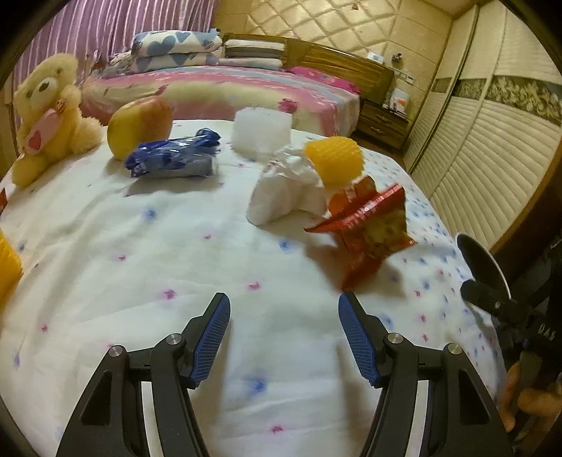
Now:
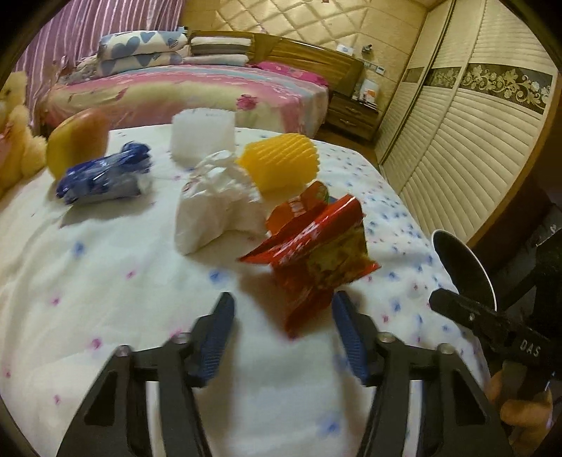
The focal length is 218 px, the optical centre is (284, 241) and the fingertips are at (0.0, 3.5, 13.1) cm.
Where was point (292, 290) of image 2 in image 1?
[356, 249]
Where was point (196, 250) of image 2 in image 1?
[267, 223]
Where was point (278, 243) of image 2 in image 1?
[341, 218]
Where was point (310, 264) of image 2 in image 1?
[366, 234]
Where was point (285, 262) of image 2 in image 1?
[352, 227]
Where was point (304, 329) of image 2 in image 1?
[358, 290]
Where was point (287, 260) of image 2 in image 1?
[353, 226]
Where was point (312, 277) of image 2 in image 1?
[366, 246]
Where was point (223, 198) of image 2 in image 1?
[297, 181]
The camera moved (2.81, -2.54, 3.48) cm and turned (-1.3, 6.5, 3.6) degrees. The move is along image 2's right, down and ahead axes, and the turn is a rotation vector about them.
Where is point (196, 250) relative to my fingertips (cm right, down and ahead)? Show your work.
In image 1: (267, 223)
Lens distortion: too large to triangulate
Depth by eye: about 15.5 cm
Right of the camera: about -6.6 cm
Down from the camera: about 0.7 cm
From the fingertips = (right, down, depth) - fingertips = (-6.6, 0.7, 15.5) - (0.0, 3.5, 13.1) = (-6.6, -2.8, 2.4) cm
Is that point where the fingertips would close? no
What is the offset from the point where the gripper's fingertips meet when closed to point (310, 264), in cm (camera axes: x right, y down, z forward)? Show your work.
In image 1: (366, 234)
Lens distortion: small
With the camera's turn undone = (366, 234) rotated by (1.3, -6.5, -3.6) degrees = (338, 225)
Parallax in y = 225 - 264 = -39 px
Pixels from centre = 225 - 241 = -16 px
Depth = (focal length * move down - pixels from centre * move ahead) / parallax = (218 * (-2.54) - (-16) * 3.48) / (-39) = (-553.72 - (-55.68)) / (-39) = -498.04 / (-39) = 12.8 cm
Right of the camera = (x - centre x) * depth / focal length = (310 - 284) * 12.8 / 218 = 1.5 cm
Down from the camera = (y - centre y) * depth / focal length = (264 - 241) * 12.8 / 218 = 1.4 cm
From the fingertips = (right, down, depth) - fingertips = (1.5, 1.4, 12.8) - (0.0, 3.5, 13.1) = (1.5, -2.1, -0.3) cm
Is that point where the fingertips would close? no
